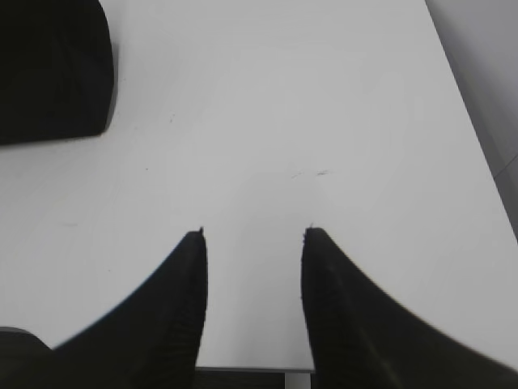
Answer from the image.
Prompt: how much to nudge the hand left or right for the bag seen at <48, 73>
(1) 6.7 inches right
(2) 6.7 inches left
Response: (2) 6.7 inches left

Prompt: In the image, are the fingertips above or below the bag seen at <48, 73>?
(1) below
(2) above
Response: (1) below

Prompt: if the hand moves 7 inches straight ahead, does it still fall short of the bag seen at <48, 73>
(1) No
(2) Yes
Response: (2) Yes

